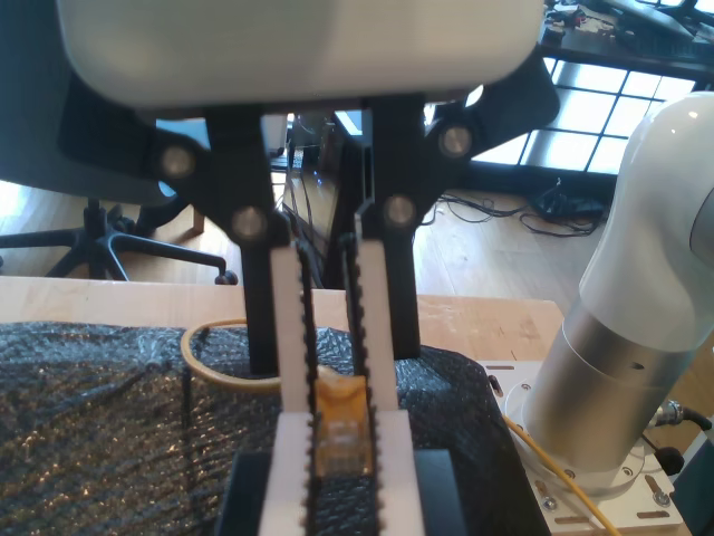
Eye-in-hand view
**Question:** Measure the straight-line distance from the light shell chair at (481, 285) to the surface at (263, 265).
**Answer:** Light shell chair not visible

